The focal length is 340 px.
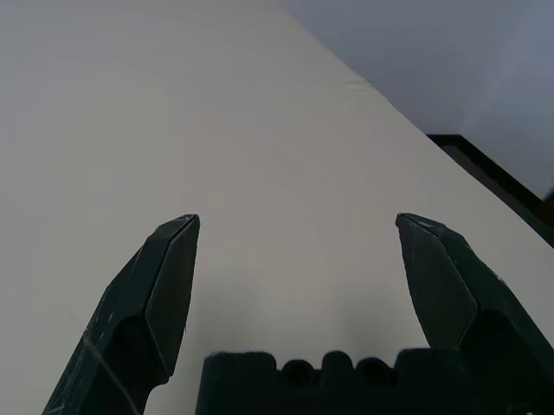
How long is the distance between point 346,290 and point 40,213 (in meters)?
0.18

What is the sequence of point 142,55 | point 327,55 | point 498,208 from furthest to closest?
point 327,55 > point 142,55 > point 498,208

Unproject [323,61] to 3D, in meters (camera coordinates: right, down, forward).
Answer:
(0.078, -0.219, 0.512)

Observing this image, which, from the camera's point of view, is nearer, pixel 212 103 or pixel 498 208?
pixel 498 208

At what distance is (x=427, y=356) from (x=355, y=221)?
7.25 inches

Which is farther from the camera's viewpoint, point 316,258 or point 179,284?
point 316,258

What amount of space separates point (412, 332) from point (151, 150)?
21.8 cm

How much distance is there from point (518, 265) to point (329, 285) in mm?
146

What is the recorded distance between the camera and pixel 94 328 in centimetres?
7.0

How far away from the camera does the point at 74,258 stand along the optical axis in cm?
17.9

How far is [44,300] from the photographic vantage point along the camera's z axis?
0.16m

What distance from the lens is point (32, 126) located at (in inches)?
10.23

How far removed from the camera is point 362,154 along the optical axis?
12.48 inches

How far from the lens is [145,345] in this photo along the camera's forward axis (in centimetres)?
7.9

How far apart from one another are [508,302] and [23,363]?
17.2 cm

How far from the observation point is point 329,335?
172 millimetres

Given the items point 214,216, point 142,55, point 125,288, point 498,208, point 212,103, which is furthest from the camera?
point 142,55

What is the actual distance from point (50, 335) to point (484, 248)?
0.888ft

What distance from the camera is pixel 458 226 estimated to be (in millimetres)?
260

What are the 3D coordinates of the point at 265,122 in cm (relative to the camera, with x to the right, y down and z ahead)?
(-0.6, -8.2, 33.1)

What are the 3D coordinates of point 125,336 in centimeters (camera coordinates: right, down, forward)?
(-3.1, 2.8, 7.3)

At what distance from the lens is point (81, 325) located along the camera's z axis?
154 mm

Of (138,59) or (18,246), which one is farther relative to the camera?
(138,59)
